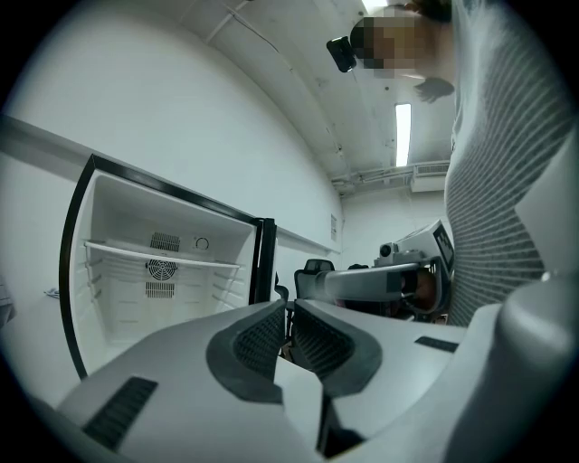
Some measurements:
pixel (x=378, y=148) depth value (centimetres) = 192
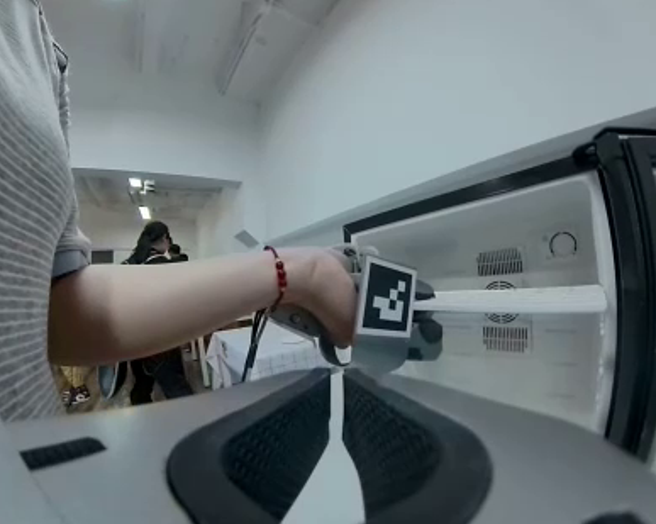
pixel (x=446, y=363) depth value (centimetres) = 54
